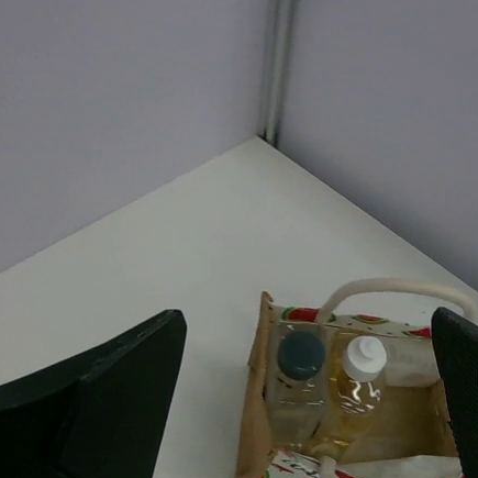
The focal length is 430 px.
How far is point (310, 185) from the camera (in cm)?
69.3
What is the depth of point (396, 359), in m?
0.409
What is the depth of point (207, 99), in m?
0.604
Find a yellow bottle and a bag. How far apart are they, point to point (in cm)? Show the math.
Yellow bottle: pixel (357, 357), depth ≈ 31.9 cm
Bag: pixel (411, 428), depth ≈ 46.8 cm
Offset across the image ≈ 13.5 cm
Depth offset = 46.8 - 31.9 = 14.9 cm
Straight-line distance = √(offset across the image² + depth offset²) = √(13.5² + 14.9²) = 20.1 cm
